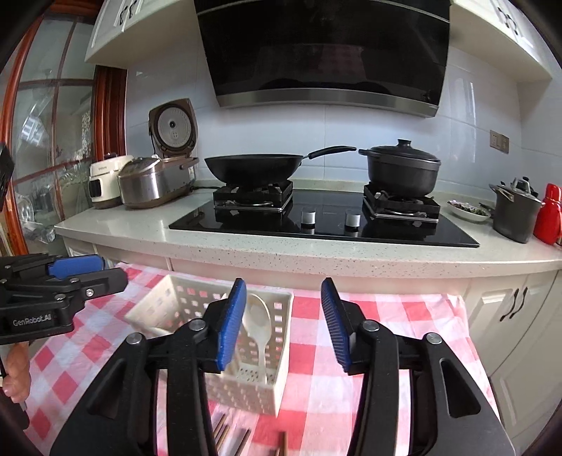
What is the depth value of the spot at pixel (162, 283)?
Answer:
0.21 m.
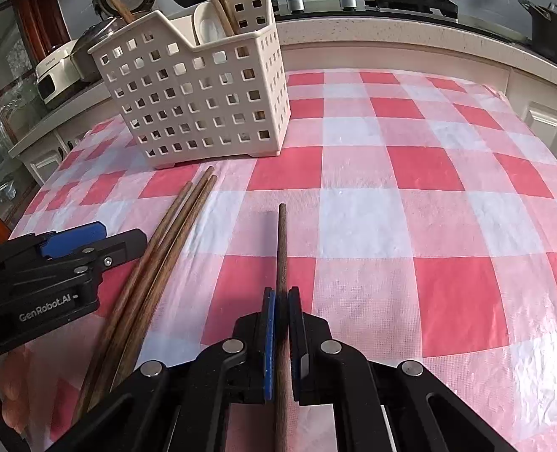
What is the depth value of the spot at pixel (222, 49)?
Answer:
0.15 m.
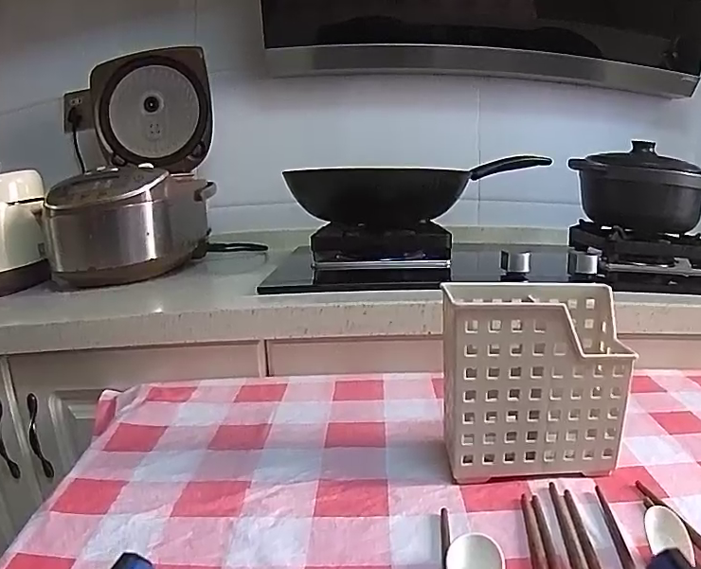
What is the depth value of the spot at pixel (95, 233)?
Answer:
0.88 m.
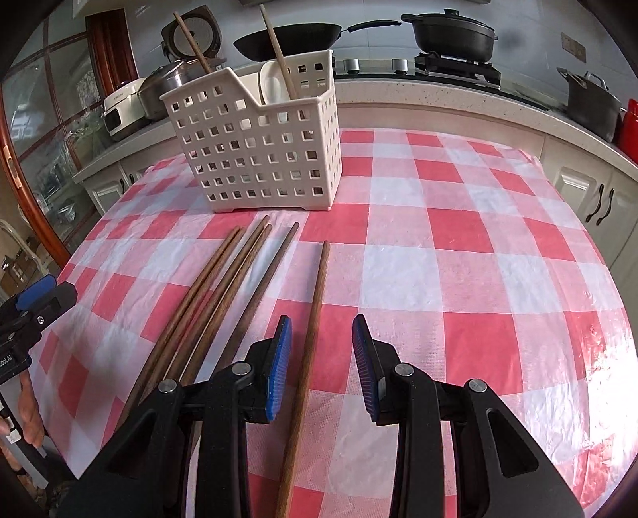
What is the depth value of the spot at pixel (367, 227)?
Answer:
0.21 m.
